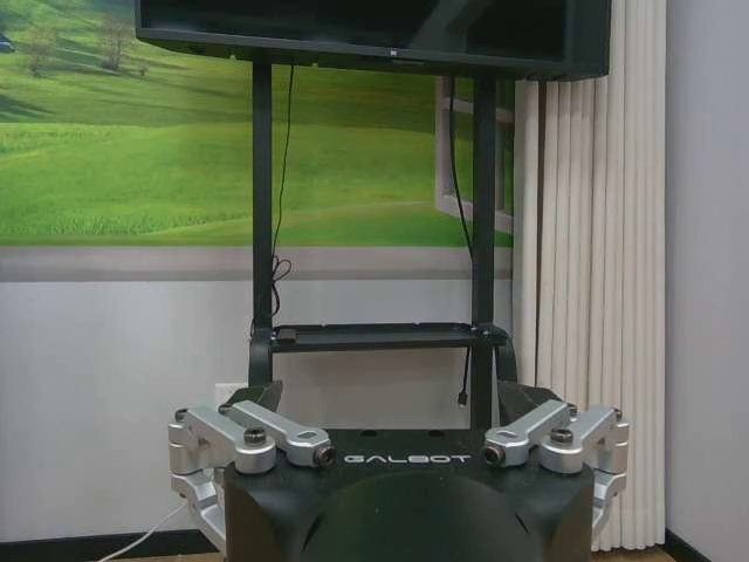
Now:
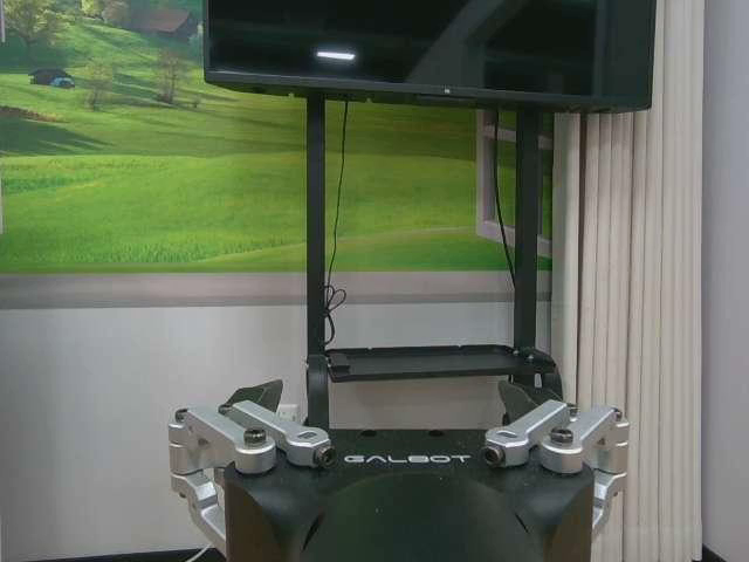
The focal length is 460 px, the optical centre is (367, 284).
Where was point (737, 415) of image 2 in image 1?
[699, 394]
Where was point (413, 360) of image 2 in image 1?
[361, 334]
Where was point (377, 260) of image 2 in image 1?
[331, 235]
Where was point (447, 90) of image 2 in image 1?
[393, 53]
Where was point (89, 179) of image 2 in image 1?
[31, 148]
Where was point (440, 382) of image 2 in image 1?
[398, 361]
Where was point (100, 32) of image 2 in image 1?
out of view
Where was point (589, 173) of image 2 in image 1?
[547, 144]
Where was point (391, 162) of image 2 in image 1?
[346, 134]
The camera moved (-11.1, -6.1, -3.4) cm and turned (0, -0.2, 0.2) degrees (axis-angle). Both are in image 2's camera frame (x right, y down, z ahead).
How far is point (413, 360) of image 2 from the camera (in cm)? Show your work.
Same point in image 1: (361, 334)
Lens distortion: small
Corrected for the turn = (361, 334) rotated by (0, 0.2, -0.2) degrees = (363, 334)
Shift in x = 363 - 413 = -50 px
Pixels from centre = 363 - 367 = -4 px
Depth = (focal length × move right - pixels from centre × move ahead) / shift = (460 × (-11.1) - (-4) × (-3.4)) / (-50) = (-5106 - 13.6) / (-50) = -5119.6 / (-50) = 102.4 cm
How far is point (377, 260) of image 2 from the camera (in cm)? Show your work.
Same point in image 1: (331, 235)
Lens distortion: small
Corrected for the turn = (331, 235) rotated by (0, 0.2, -0.2) degrees = (332, 235)
Shift in x = 332 - 377 = -45 px
Pixels from centre = 332 - 367 = -35 px
Depth = (focal length × move right - pixels from centre × move ahead) / shift = (460 × (-11.1) - (-35) × (-3.4)) / (-45) = (-5106 - 119) / (-45) = -5225 / (-45) = 116.1 cm
